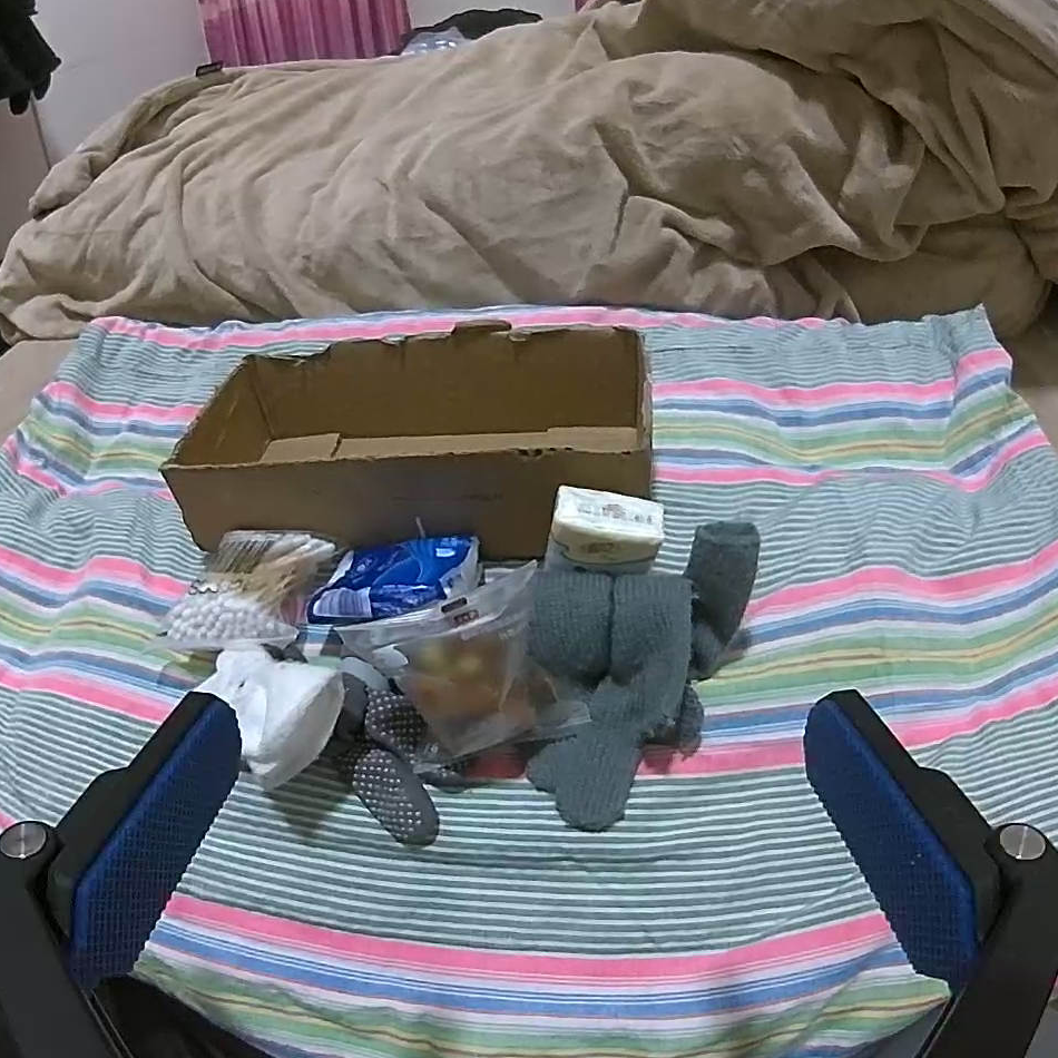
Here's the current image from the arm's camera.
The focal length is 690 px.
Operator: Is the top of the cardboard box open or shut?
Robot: Open
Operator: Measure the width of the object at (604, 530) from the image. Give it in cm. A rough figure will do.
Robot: 3
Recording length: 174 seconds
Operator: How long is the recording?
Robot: The recording is 174 seconds long.
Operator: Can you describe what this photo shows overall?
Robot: A cardboard box sits on a striped cloth, with a crumpled brown blanket behind it. In front of the box is a pile of small items, including a blue packet, clear plastic bags, a white and cream packet and grey knitted items. Two blue-padded gripper jaws reach in from the bottom corners.
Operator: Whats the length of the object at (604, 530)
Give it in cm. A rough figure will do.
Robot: 5
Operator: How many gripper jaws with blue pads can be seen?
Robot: Two
